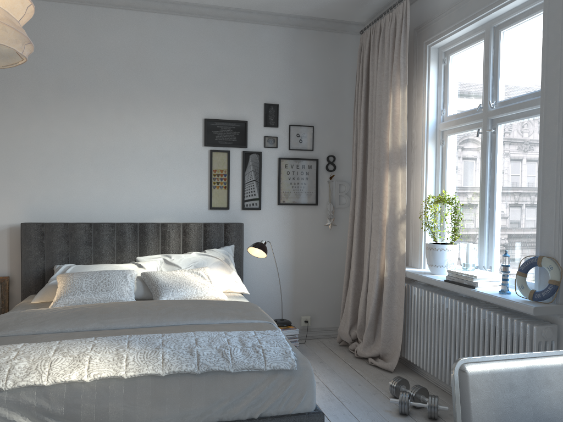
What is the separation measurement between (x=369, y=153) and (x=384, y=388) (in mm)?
1771

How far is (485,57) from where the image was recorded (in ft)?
9.89

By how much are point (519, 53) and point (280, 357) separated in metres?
2.19

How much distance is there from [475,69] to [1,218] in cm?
359

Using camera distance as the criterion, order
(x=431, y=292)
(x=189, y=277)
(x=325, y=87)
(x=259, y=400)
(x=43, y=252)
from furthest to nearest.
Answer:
(x=325, y=87) → (x=43, y=252) → (x=189, y=277) → (x=431, y=292) → (x=259, y=400)

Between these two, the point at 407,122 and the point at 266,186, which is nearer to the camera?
the point at 407,122

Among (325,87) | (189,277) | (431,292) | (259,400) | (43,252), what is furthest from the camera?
(325,87)

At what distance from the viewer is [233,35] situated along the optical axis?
4127 mm

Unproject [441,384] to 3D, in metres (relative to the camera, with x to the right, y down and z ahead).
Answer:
(1.07, 1.10, 3.27)

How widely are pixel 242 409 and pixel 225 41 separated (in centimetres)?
312

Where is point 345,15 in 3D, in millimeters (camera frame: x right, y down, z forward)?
(540, -1740, 4149)

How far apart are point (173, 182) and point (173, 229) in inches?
16.6

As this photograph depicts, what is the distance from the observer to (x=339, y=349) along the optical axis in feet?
13.3

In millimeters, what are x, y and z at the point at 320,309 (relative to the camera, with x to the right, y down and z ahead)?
(352, 810, 4425)

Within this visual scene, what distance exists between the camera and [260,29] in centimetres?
419

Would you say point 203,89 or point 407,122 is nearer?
point 407,122

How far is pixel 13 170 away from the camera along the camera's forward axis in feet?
12.2

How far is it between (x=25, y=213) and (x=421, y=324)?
3.06 meters

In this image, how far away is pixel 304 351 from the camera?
4008mm

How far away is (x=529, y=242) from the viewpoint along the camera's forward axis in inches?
107

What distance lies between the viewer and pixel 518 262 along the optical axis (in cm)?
281

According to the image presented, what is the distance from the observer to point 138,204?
3.98 m

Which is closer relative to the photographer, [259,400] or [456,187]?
[259,400]
